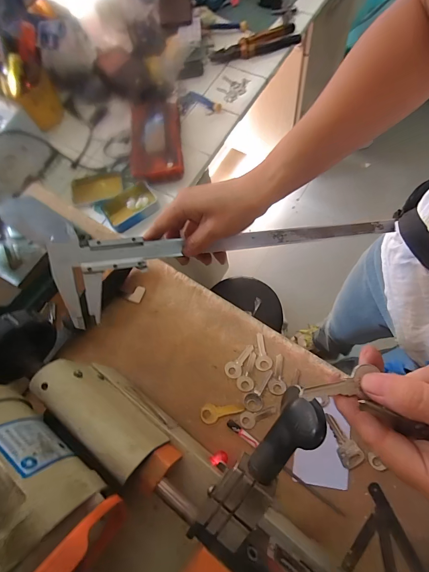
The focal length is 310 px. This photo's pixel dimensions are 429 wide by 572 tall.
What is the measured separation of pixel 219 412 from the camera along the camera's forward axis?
0.317m

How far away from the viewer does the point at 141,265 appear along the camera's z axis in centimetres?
31.5

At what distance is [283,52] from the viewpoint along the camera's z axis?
2.322 ft

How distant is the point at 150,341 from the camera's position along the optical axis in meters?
0.353

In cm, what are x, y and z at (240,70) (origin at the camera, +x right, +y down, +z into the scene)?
(6.3, -47.6, 70.8)

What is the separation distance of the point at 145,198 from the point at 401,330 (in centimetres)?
49.6

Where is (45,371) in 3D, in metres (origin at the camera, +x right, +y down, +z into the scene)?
(-0.129, 0.068, 0.249)

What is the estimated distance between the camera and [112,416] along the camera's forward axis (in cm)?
23.6

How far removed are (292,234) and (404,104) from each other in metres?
0.156

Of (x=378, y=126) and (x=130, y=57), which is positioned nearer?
(x=378, y=126)

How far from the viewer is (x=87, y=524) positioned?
172mm

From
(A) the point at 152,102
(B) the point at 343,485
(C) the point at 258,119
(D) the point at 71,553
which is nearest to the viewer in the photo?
(D) the point at 71,553

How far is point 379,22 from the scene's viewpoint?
0.265m

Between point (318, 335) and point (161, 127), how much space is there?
31.80 inches

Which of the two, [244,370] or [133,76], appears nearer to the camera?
[244,370]

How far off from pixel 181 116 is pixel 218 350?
54.4 centimetres

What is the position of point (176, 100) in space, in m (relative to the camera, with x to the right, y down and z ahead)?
(-0.075, -0.391, 0.687)

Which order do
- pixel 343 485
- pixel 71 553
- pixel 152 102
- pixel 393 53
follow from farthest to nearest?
pixel 152 102 > pixel 343 485 > pixel 393 53 > pixel 71 553

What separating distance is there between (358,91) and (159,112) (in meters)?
0.487

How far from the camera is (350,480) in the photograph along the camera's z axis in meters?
0.280

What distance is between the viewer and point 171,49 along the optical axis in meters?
0.705

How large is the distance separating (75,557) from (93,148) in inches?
27.33

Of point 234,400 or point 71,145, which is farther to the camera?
point 71,145
